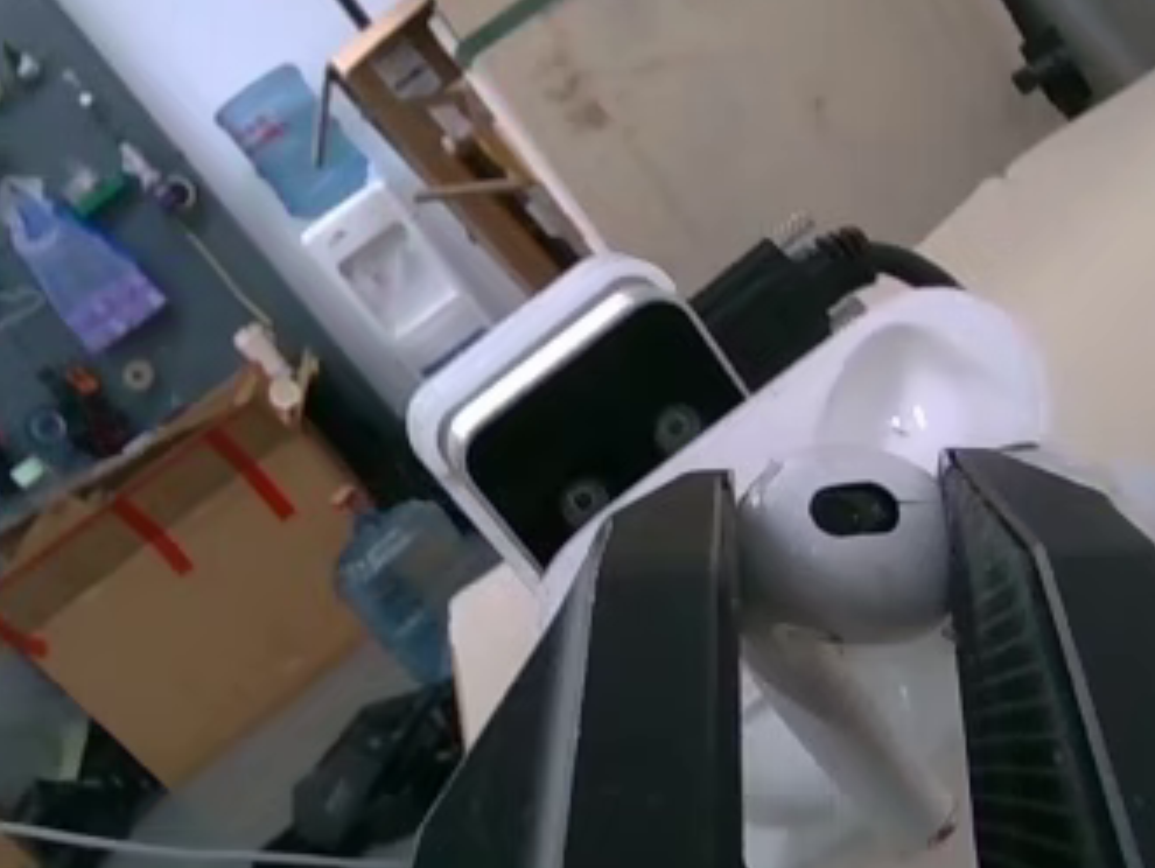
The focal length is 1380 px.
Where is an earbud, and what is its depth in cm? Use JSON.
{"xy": [855, 516], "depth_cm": 10.6}
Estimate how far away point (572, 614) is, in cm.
7.7
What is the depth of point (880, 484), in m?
0.11
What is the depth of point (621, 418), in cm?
22.3
